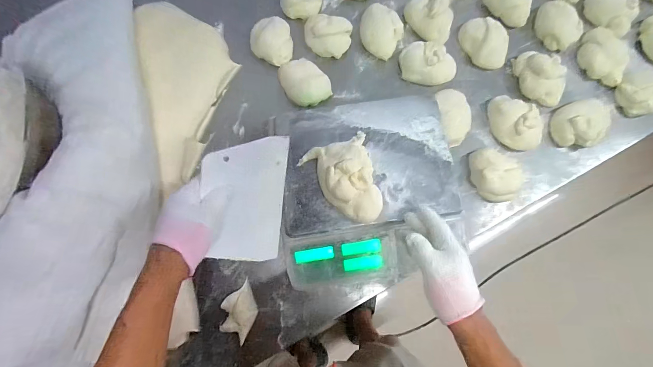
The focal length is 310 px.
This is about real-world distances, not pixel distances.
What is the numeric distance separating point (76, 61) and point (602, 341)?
1506 millimetres

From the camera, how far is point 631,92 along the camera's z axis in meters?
0.656

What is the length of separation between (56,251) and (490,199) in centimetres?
74.6

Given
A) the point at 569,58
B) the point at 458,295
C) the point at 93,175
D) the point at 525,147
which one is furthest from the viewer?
the point at 569,58

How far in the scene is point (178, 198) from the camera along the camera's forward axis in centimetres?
36.3

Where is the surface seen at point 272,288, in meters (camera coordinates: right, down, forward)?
(-0.107, 0.207, 0.600)

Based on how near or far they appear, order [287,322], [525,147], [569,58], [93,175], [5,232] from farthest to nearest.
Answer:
1. [569,58]
2. [525,147]
3. [287,322]
4. [93,175]
5. [5,232]

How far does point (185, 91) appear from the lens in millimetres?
663

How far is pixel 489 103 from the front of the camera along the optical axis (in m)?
0.677

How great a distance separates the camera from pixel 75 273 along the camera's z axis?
1.530 feet

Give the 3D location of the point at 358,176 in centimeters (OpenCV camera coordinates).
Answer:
(5.2, -1.1, 49.9)

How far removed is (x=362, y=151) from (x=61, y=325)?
20.91 inches

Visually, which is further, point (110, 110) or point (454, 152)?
point (454, 152)

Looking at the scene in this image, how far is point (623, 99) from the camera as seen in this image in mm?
668

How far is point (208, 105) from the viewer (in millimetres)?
692

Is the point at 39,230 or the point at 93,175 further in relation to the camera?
the point at 93,175

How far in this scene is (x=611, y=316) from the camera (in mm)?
931

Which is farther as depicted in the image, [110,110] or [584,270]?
[584,270]

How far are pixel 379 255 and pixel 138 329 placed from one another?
1.215ft

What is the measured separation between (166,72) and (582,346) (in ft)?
4.657

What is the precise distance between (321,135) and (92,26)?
0.477 meters

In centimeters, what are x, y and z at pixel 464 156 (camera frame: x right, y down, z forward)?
(29.2, -5.7, 64.8)

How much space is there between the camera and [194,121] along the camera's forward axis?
66.6 cm
